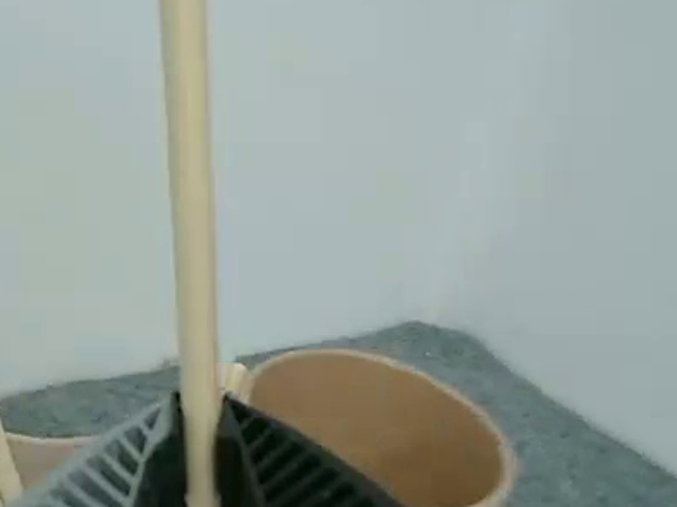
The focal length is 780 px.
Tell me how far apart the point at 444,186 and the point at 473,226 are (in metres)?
0.069

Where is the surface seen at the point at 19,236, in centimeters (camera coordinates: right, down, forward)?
(-20.3, -1.1, 48.1)

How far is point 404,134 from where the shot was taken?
0.656m

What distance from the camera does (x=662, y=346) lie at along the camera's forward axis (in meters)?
0.663

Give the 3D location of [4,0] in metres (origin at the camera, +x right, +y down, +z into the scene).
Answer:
(-0.185, -0.141, 0.422)

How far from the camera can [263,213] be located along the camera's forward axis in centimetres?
60.5

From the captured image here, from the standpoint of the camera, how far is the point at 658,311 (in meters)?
0.660

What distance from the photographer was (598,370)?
2.332ft

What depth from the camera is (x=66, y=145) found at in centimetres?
47.5

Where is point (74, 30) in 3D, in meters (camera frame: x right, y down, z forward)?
(-0.155, -0.132, 0.450)

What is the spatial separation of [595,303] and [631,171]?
0.383 feet

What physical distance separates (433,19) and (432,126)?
0.088m

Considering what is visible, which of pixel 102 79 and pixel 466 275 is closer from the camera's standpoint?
pixel 102 79

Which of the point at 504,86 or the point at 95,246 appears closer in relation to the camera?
the point at 95,246

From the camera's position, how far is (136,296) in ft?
1.806

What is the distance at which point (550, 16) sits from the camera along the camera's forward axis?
0.693 meters

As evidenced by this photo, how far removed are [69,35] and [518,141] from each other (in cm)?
43.2

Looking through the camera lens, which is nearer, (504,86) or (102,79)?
(102,79)

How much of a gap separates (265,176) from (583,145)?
279 mm

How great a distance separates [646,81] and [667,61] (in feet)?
0.069

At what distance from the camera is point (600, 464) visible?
0.643 m
